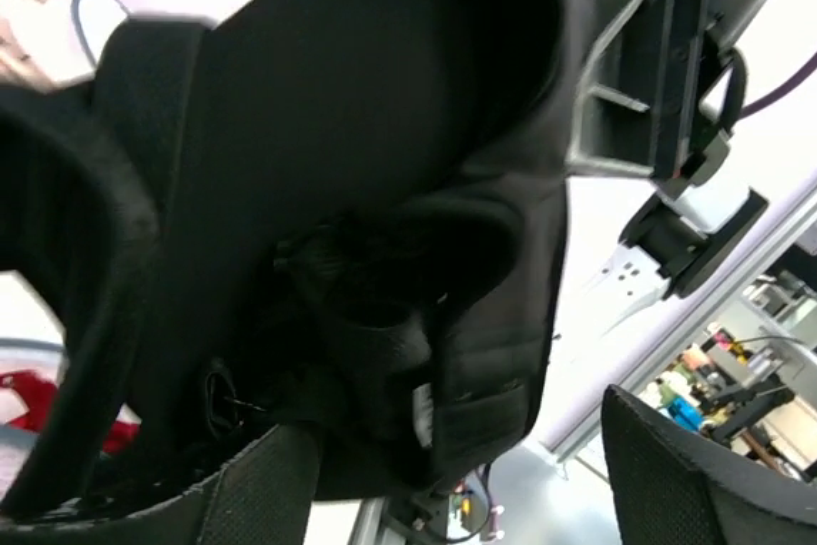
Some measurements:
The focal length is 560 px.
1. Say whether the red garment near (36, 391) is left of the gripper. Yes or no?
Yes.
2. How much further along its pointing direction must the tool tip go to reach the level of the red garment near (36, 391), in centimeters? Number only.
6.7
